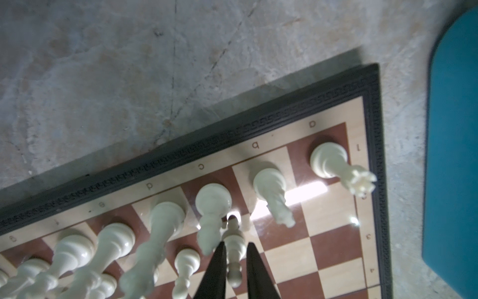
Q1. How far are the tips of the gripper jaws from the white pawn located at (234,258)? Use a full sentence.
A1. The straight-line distance between the gripper tips and the white pawn located at (234,258) is 7 millimeters.

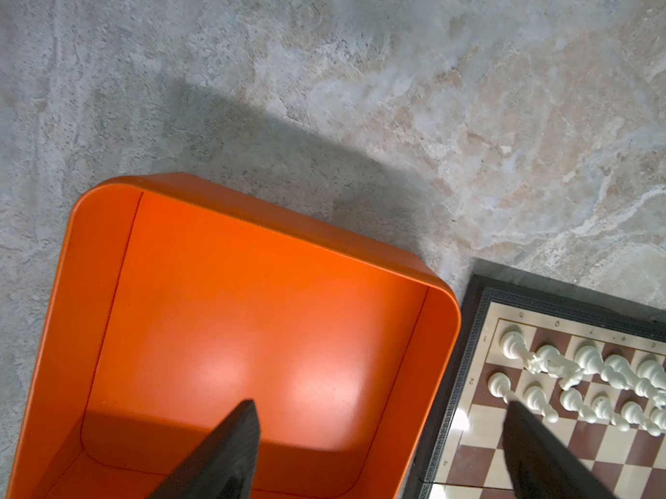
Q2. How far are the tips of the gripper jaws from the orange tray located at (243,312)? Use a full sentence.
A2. The straight-line distance between the gripper tips and the orange tray located at (243,312) is 141 millimeters.

